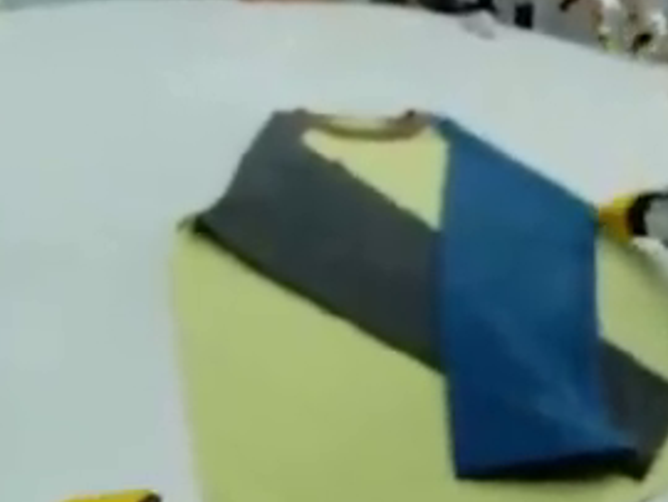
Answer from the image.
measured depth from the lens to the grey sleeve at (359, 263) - 33.2cm
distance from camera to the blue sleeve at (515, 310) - 31.0cm
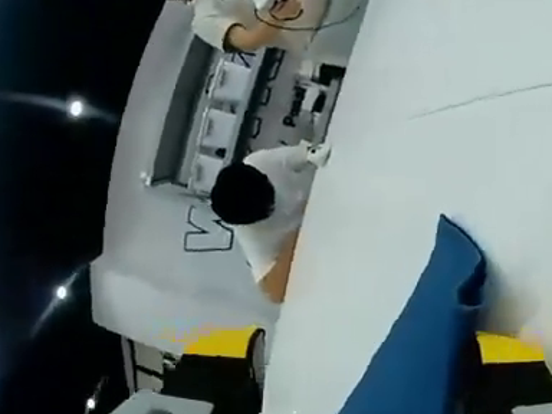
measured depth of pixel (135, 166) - 268.3cm
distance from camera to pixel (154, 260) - 277.8cm
